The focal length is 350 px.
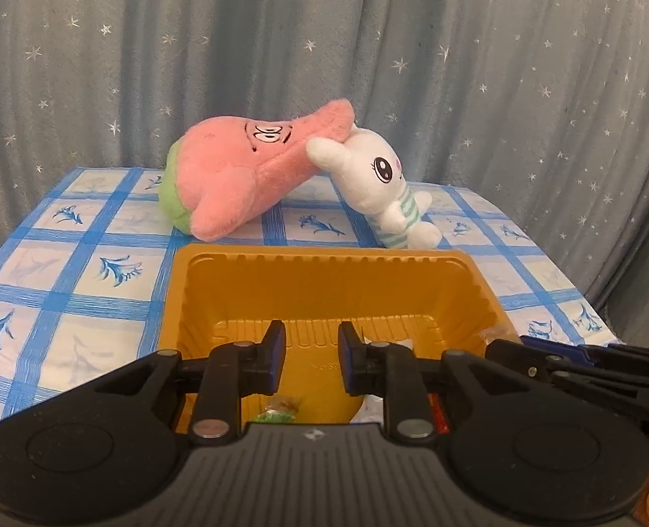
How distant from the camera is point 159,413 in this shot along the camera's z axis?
0.07 meters

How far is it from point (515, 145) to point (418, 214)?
1.548 feet

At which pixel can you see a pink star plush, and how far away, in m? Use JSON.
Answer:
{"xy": [248, 178], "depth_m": 0.341}

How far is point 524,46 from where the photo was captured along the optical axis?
1.768 ft

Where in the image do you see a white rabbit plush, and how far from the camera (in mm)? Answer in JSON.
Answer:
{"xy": [379, 182], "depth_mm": 355}

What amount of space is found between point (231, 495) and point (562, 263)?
4.062 feet

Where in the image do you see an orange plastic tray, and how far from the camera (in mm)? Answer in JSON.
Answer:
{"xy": [323, 258], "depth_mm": 287}

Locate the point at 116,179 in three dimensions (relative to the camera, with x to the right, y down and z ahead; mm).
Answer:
(-329, -130, 471)

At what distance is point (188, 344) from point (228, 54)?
1.696 ft

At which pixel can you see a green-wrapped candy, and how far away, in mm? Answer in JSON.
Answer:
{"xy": [278, 409], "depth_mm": 236}

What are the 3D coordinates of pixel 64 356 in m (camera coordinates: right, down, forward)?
(-0.219, 0.083, 0.227)

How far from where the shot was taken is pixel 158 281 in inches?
12.75

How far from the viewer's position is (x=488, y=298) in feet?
0.93

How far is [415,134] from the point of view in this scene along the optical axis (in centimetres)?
58.7

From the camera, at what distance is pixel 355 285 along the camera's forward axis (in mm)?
307

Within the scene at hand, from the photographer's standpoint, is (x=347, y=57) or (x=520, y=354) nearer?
(x=520, y=354)

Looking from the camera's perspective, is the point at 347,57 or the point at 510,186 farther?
the point at 510,186

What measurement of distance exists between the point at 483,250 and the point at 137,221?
1.576 feet

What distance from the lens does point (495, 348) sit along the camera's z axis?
186 mm

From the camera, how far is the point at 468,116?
636 mm

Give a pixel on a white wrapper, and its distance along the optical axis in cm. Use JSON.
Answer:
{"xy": [372, 409], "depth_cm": 22.7}

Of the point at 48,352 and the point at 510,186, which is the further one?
the point at 510,186
